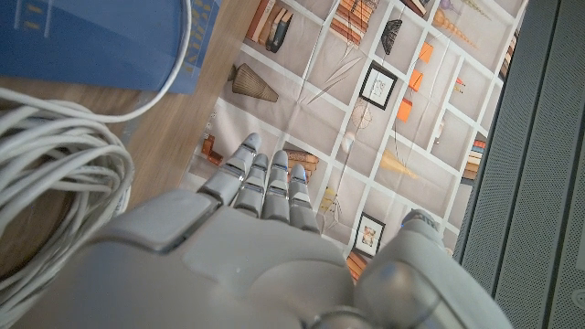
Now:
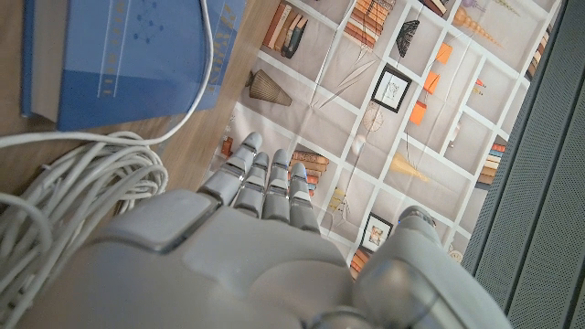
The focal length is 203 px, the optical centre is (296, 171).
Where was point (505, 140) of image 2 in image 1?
[485, 136]
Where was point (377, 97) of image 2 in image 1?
[364, 94]
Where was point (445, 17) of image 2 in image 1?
[425, 18]
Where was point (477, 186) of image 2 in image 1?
[462, 182]
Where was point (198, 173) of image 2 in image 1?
[176, 172]
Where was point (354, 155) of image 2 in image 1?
[344, 153]
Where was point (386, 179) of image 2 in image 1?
[376, 177]
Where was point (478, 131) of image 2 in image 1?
[460, 128]
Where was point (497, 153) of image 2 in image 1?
[479, 150]
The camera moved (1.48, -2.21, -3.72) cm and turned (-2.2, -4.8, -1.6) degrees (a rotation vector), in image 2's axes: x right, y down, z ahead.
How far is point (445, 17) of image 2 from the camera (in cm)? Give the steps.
In image 1: (425, 18)
Lens distortion: small, but non-square pixels can throw off triangulation
Estimated depth ≈ 63.3 cm
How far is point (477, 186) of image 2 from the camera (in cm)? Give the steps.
In image 1: (462, 182)
Lens distortion: small
Without the rotation = (462, 182) rotated by (2.2, 4.8, 1.6) degrees = (492, 180)
Disparity in x = 492 - 477 = 15 px
Pixels from centre = 492 - 296 = 196 px
Depth = (focal length · move right - pixels from centre · move ahead) / disparity = (203 · 1.48 - 196 · (-3.72)) / 15 = (300.44 - (-729.12)) / 15 = 1029.56 / 15 = 68.6 cm
